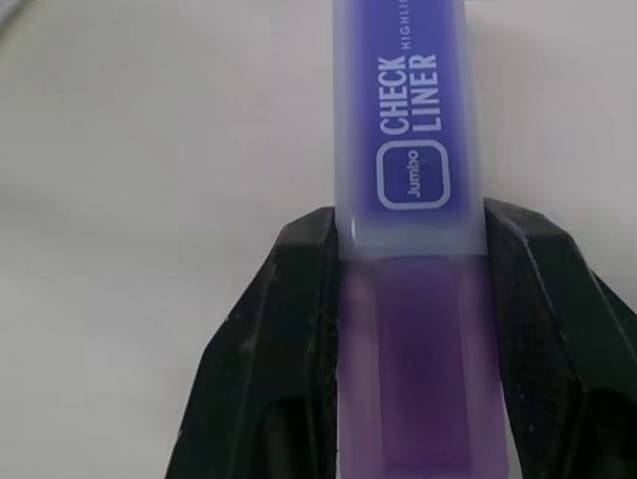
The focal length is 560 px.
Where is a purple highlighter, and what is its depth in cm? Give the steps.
Pixel: (420, 383)
Endpoints: (338, 182), (478, 180)
Size in the image = √((478 - 338)² + (182 - 180)²) = 140 px
True size ≈ 2.2 cm
Distance from the camera = focal length · true size / size in the image = 560 · 2.2 / 140 = 8.8 cm
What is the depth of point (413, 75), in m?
0.093
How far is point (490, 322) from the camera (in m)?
0.085
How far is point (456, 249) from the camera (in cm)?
8.6
